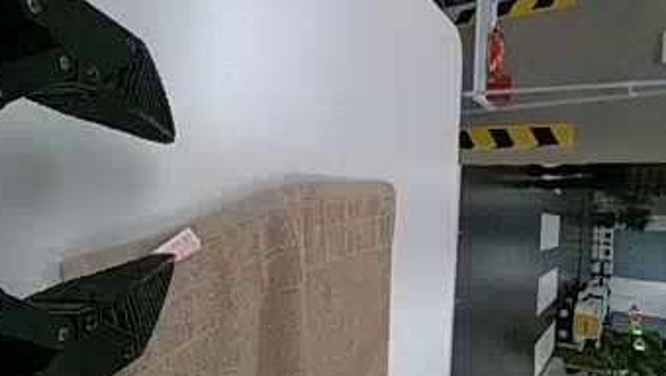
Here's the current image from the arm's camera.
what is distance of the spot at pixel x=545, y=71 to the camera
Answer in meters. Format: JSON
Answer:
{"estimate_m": 1.955}
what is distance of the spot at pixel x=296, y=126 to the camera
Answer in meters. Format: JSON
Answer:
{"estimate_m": 0.340}
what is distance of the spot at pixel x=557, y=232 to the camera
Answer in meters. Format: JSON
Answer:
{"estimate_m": 7.333}
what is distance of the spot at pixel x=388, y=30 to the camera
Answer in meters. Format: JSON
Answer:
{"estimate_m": 0.456}
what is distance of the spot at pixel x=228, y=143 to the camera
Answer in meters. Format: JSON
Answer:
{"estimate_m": 0.284}
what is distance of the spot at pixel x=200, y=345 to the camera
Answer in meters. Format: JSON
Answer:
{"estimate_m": 0.256}
